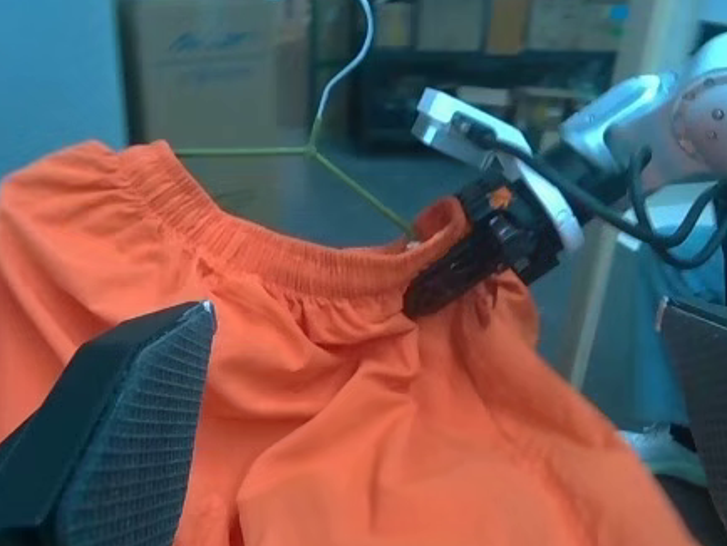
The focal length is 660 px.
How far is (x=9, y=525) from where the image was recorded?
2.29 inches

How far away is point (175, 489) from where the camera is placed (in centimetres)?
8.8

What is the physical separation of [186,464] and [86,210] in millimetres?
253

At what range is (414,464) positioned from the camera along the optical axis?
1.086ft

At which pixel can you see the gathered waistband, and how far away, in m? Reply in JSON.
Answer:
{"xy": [267, 252], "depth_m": 0.345}

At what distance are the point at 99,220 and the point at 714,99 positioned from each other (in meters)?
0.294

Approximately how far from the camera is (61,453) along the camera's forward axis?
0.212ft

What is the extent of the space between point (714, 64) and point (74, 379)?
1.047 feet

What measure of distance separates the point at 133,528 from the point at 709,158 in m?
0.324

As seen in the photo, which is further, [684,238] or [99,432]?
[684,238]

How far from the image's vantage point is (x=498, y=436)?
0.357 meters

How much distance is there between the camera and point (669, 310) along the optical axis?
10.4cm

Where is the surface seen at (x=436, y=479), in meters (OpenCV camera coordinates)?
(0.035, 0.101, 0.321)

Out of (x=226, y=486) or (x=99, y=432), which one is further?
(x=226, y=486)

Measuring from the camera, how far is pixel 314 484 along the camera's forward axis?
12.21 inches

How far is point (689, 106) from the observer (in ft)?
1.011

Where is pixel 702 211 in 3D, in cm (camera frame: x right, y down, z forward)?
(18.0, -3.2, 34.3)

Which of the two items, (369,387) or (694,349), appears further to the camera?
(369,387)
